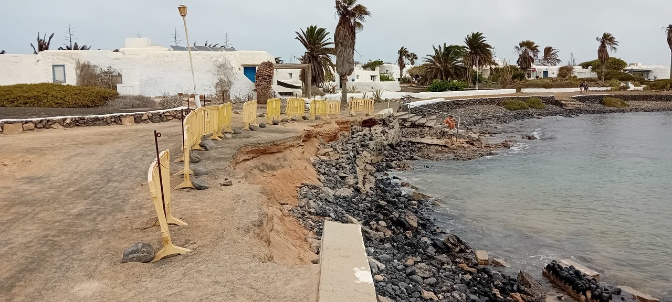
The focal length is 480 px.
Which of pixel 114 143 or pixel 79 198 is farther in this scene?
pixel 114 143

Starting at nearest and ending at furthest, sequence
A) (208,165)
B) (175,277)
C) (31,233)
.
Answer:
1. (175,277)
2. (31,233)
3. (208,165)

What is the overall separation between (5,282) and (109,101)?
66.5 ft

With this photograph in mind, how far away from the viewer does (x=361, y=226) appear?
9117 mm

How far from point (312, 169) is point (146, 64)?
1818cm

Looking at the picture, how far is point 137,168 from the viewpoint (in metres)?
9.41

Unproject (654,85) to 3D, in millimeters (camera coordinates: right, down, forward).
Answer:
(40516, -8370, 60500)

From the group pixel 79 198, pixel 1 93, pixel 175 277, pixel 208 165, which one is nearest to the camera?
pixel 175 277

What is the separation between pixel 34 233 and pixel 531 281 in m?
7.21

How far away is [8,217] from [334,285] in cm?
497

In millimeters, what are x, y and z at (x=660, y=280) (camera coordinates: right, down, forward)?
(5774, 2311, 8469)

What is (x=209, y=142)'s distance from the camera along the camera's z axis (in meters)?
11.4

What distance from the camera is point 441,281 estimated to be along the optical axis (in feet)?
23.5

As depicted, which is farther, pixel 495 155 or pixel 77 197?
pixel 495 155

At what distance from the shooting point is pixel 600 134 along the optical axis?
31.8 m

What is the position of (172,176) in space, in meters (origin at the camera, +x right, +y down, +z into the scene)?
(-3.02, 0.47, 8.79)

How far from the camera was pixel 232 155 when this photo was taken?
424 inches

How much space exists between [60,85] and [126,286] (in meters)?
22.3

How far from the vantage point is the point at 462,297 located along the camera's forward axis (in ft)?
22.2

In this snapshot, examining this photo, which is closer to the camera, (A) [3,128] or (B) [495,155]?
(A) [3,128]

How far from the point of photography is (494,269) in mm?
8539

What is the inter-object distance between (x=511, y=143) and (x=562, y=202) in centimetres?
1283

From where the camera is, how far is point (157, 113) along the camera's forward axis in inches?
701
